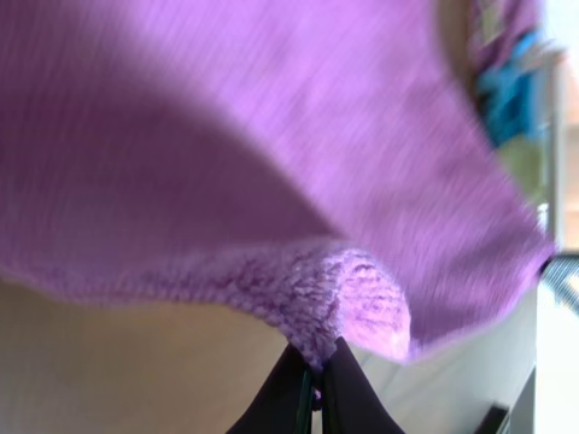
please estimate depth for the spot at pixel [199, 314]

7.2 inches

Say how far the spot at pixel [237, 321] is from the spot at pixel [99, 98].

4.6 inches

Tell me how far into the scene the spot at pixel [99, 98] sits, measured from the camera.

5.8 inches

